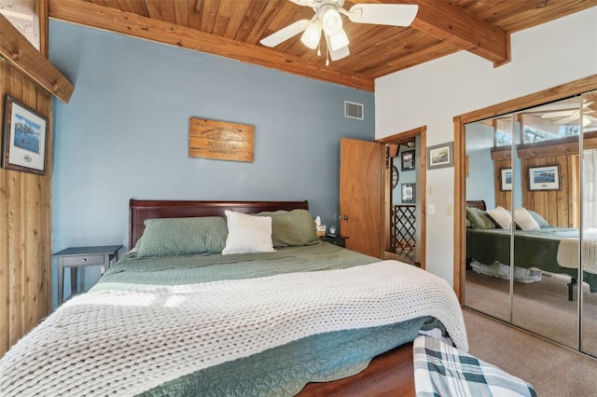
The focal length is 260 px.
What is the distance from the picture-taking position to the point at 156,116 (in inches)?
107

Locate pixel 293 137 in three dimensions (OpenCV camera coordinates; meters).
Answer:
(-0.07, -0.79, 3.37)

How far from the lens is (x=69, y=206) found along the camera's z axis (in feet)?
7.96

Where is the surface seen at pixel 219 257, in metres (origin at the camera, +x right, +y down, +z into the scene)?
(-0.61, 0.46, 2.00)

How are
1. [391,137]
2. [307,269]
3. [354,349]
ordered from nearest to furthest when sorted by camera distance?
[354,349]
[307,269]
[391,137]

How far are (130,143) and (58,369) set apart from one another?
2.40 m

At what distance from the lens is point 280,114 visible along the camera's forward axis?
3293 mm

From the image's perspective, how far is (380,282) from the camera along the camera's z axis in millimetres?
1366

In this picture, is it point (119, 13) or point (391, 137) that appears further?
point (391, 137)

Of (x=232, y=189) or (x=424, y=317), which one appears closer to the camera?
(x=424, y=317)

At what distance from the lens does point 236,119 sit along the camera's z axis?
10.0ft

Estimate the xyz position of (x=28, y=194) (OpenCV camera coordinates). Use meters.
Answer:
(-2.13, -0.03, 2.05)

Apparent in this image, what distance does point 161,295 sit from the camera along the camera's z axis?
115 cm

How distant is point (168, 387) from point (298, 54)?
11.3 ft

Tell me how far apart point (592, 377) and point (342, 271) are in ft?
5.96

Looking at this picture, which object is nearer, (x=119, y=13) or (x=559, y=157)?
(x=559, y=157)

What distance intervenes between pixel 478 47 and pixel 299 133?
78.0 inches

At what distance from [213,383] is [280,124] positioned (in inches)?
113

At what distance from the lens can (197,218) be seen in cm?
238

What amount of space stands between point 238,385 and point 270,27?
302 centimetres

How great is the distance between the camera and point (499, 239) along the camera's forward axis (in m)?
2.60

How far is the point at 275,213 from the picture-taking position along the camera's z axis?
2.78m

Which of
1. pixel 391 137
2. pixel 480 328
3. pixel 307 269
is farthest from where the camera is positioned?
pixel 391 137
